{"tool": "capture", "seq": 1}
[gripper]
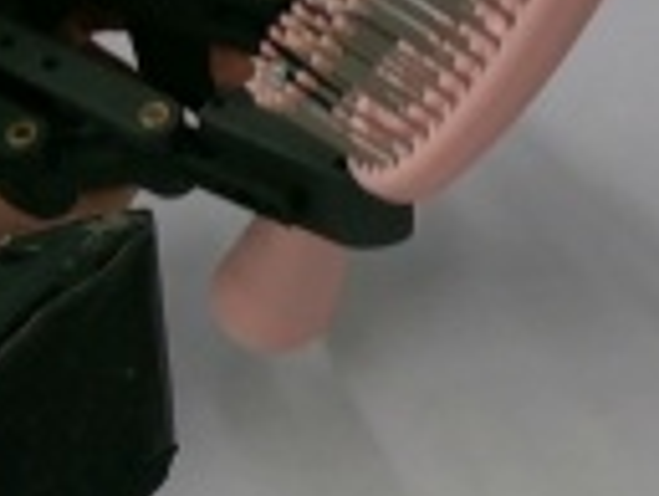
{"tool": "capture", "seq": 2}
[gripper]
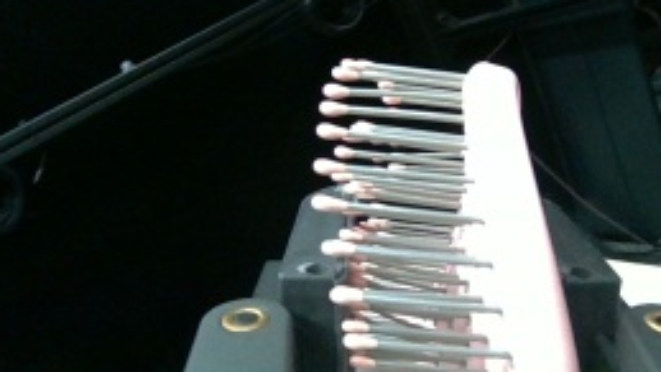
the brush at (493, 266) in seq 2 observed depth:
3.1 inches.
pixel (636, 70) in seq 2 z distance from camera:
43.9 inches.
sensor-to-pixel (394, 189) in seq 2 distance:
3.7 inches.
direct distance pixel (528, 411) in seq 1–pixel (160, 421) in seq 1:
7.7 inches.
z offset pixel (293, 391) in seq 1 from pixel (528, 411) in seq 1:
1.7 inches.
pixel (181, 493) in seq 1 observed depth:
12.2 inches.
